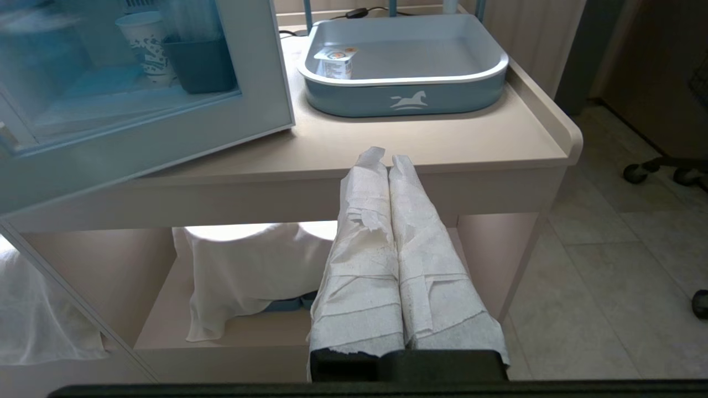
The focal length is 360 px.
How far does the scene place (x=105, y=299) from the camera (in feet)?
2.442

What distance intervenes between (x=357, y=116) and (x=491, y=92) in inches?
8.26

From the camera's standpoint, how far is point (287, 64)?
72.0 centimetres

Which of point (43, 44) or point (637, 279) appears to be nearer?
point (43, 44)

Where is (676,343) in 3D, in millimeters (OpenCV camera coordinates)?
(1083, 478, 1183)

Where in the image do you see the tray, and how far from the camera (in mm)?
(406, 94), 534 mm

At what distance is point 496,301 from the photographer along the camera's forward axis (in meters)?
0.729

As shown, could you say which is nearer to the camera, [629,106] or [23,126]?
[23,126]

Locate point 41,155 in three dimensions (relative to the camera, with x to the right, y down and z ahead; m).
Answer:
(-0.372, -0.055, 0.424)

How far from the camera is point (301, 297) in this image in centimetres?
84.5

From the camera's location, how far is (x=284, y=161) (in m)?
0.483

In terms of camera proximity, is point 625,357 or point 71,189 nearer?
point 71,189

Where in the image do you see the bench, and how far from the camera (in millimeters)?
[442, 149], 481 millimeters

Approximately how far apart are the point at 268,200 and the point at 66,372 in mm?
799

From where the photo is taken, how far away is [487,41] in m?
0.654

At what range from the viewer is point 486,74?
1.719 feet

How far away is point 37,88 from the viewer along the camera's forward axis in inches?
21.08

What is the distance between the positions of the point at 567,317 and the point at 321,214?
1.144 metres

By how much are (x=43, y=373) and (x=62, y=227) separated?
581mm
